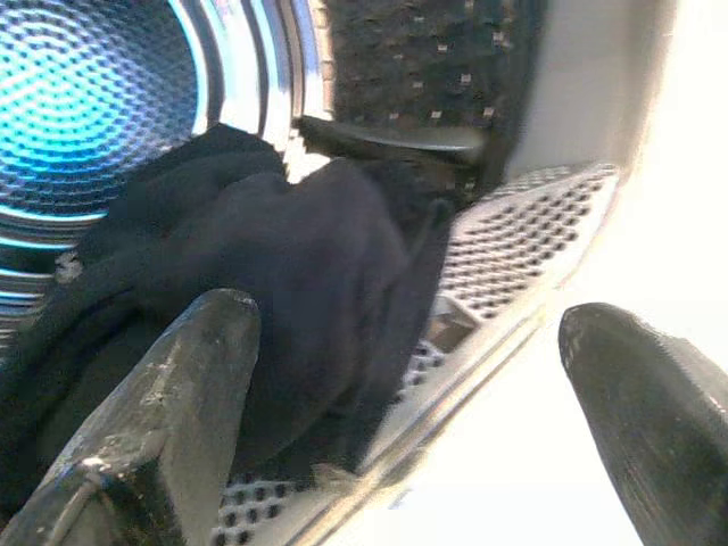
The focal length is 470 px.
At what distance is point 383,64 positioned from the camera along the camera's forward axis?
1.862 ft

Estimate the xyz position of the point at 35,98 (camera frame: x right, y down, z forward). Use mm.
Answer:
(-354, -185, 491)

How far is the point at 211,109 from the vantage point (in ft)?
1.917

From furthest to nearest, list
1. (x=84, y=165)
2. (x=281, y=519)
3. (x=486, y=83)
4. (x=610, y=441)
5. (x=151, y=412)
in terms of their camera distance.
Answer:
(x=84, y=165) → (x=486, y=83) → (x=281, y=519) → (x=610, y=441) → (x=151, y=412)

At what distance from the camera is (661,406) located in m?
0.066

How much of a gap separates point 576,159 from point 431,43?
0.887 ft

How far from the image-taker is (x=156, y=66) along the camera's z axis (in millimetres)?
544

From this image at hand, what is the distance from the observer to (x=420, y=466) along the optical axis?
158 millimetres

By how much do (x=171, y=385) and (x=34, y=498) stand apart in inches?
0.73

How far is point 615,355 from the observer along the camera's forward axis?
0.260ft

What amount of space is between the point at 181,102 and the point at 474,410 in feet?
1.790

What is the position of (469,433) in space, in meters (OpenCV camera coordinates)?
(0.036, 0.058, 0.165)

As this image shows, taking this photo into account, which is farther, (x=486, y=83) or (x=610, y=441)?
(x=486, y=83)

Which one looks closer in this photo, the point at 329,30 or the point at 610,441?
the point at 610,441

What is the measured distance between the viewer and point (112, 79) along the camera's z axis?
524 millimetres

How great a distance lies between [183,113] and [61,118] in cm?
12.9

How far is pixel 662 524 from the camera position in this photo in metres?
0.070
